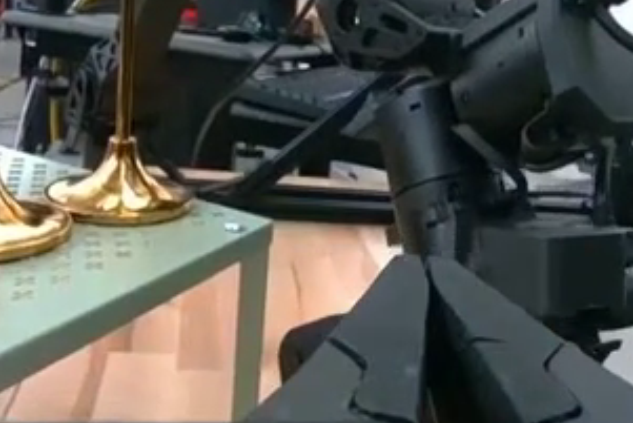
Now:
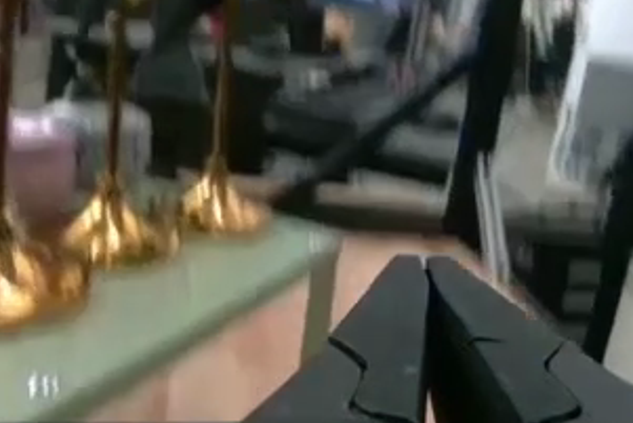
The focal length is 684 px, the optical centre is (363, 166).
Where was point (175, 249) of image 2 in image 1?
[61, 238]
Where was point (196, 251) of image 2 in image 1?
[88, 239]
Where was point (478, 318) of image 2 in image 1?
on the gripper
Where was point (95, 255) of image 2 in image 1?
out of view
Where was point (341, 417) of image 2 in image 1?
on the gripper
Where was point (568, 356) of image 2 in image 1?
on the gripper
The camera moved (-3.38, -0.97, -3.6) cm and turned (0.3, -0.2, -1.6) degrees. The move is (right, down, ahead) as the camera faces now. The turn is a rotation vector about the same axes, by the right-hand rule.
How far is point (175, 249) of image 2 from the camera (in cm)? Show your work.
In image 1: (61, 238)
Lens distortion: small
With the camera's turn undone = (61, 238) rotated by (-0.3, 0.2, 1.6) degrees = (62, 233)
Shift in x = 62 - 175 = -113 px
Pixels from centre = 62 - 363 = -301 px
Depth = (focal length * move right - pixels from centre * move ahead) / shift = (684 * (-3.38) - (-301) * (-3.6)) / (-113) = (-2311.92 - 1083.6) / (-113) = -3395.52 / (-113) = 30.0 cm
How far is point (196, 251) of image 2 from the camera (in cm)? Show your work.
In image 1: (88, 239)
Lens distortion: small
With the camera's turn undone = (88, 239) rotated by (-0.3, 0.2, 1.6) degrees = (89, 235)
Shift in x = 89 - 196 = -107 px
Pixels from centre = 89 - 363 = -274 px
Depth = (focal length * move right - pixels from centre * move ahead) / shift = (684 * (-3.38) - (-274) * (-3.6)) / (-107) = (-2311.92 - 986.4) / (-107) = -3298.32 / (-107) = 30.8 cm
